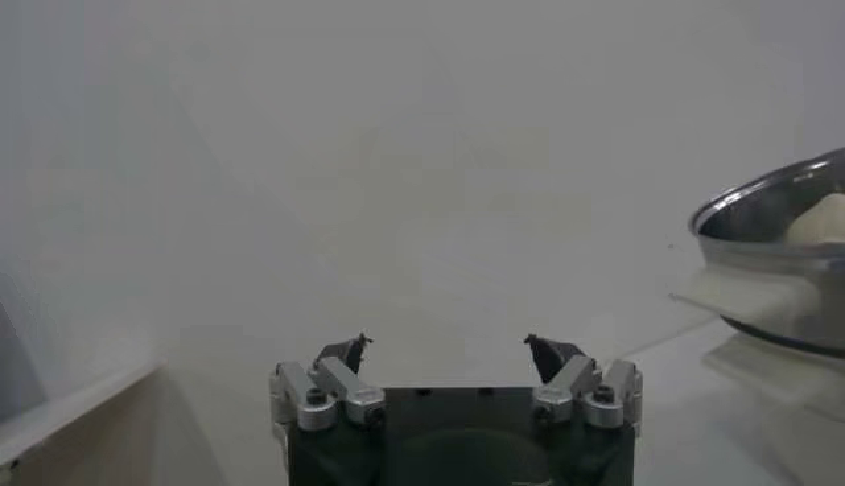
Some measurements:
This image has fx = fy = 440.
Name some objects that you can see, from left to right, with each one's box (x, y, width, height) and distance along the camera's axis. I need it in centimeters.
- beige object: [672, 265, 148, 66], 26.1 cm
- silver metal pot: [677, 149, 168, 209], 27.4 cm

